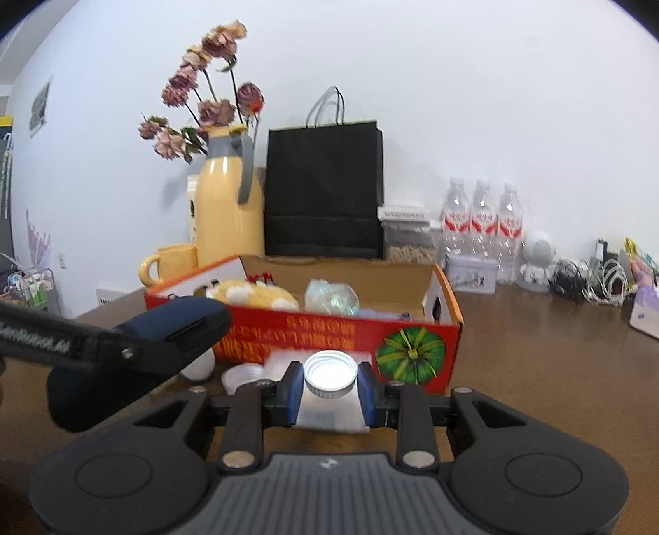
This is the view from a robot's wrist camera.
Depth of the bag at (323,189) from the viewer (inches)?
23.6 in, roughly.
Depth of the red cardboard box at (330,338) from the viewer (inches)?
10.0 in, roughly.
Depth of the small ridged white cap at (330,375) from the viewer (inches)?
5.2 in, roughly.
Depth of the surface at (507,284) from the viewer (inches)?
23.5 in, roughly.
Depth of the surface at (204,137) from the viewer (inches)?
21.3 in, roughly.
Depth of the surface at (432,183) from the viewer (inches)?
24.8 in, roughly.
